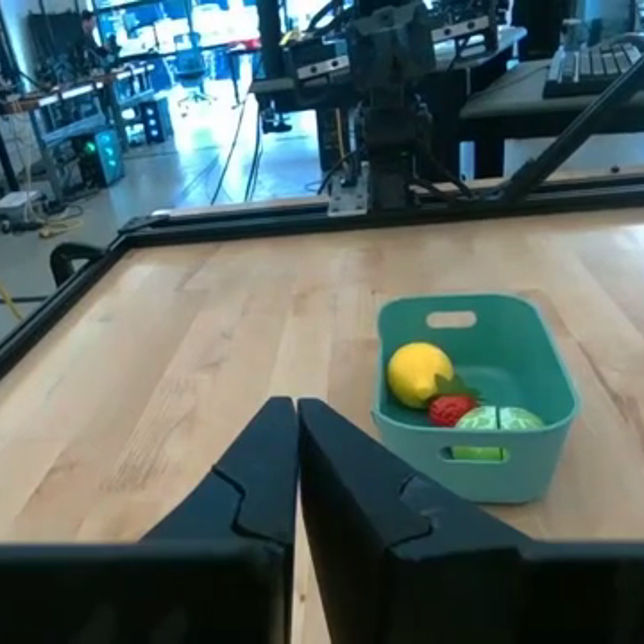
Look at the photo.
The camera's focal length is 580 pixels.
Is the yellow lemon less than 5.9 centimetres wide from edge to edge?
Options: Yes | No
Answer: Yes
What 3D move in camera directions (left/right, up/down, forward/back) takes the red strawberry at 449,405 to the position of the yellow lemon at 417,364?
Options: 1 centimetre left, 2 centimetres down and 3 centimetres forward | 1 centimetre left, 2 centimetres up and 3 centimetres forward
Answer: 1 centimetre left, 2 centimetres up and 3 centimetres forward
